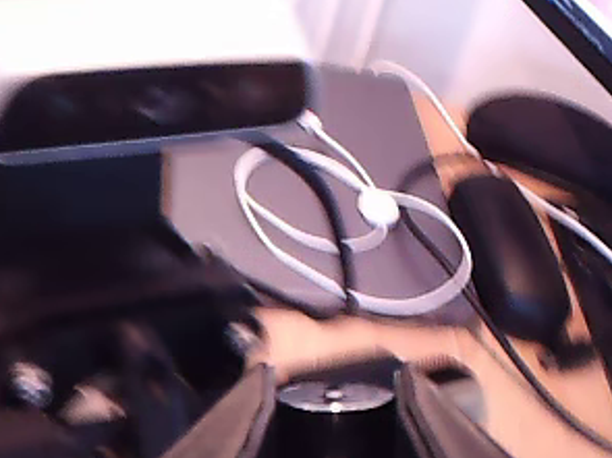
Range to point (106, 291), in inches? About 8.6 in.
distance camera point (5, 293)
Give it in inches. Depth: 8.6 in.
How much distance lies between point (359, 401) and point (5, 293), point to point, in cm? Best guess: 12.5 cm.
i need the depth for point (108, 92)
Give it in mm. That's 186 mm.
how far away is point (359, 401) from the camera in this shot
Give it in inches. Maybe 4.7 in.
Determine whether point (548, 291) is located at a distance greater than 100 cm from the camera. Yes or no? no
